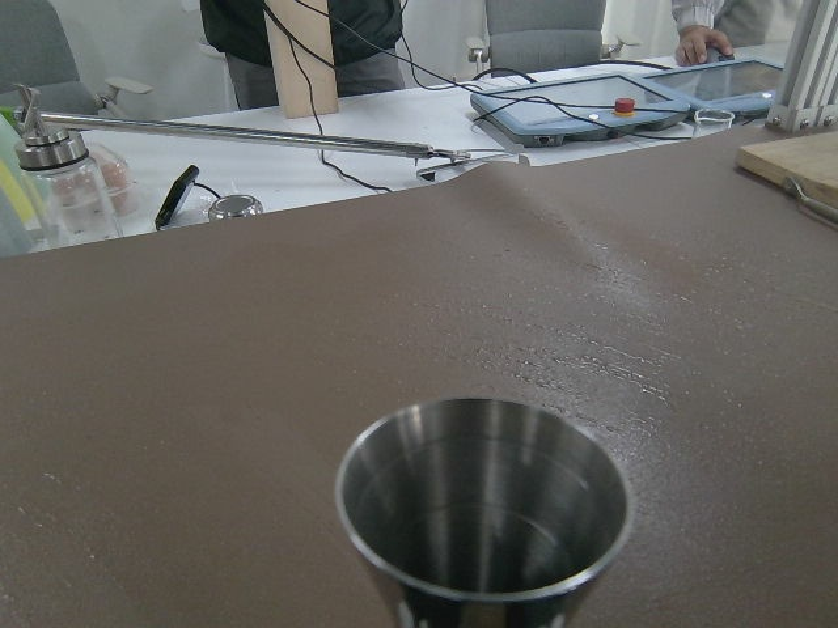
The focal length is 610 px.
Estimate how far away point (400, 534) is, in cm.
17.9
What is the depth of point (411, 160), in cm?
86.9
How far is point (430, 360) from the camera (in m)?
0.343
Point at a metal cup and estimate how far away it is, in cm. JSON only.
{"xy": [487, 513], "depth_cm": 18.3}
